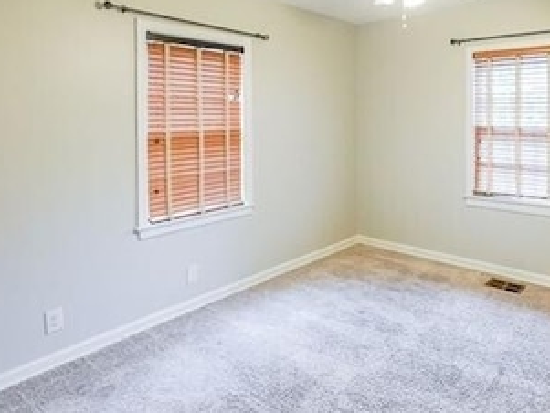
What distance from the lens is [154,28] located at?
3148 millimetres

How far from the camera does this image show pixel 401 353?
112 inches

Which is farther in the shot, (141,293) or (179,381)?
(141,293)

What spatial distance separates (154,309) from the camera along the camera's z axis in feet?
11.4

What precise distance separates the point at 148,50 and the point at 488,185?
297 centimetres

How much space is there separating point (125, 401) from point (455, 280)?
2.57m

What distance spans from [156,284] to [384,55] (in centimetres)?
289

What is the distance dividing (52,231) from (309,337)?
164 centimetres

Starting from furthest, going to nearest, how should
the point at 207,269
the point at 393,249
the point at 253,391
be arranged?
the point at 393,249 → the point at 207,269 → the point at 253,391

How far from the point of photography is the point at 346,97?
463 centimetres

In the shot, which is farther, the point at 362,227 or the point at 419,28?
the point at 362,227

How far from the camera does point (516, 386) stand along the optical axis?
2415mm

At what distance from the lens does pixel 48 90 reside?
2793 millimetres

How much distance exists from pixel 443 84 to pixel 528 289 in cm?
190

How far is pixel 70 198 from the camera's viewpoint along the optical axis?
2.99 meters

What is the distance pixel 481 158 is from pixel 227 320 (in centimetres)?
249

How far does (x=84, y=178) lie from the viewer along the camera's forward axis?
9.94ft

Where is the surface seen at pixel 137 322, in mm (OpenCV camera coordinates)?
(-842, 716, 3405)

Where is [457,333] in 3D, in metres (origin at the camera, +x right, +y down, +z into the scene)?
(1.20, 0.80, 3.00)

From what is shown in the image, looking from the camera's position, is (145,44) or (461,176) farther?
(461,176)

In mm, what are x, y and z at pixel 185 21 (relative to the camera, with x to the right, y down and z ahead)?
(-606, -1317, 3263)

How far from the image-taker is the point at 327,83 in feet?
14.4

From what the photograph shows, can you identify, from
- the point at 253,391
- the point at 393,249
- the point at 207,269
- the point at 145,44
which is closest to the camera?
the point at 253,391
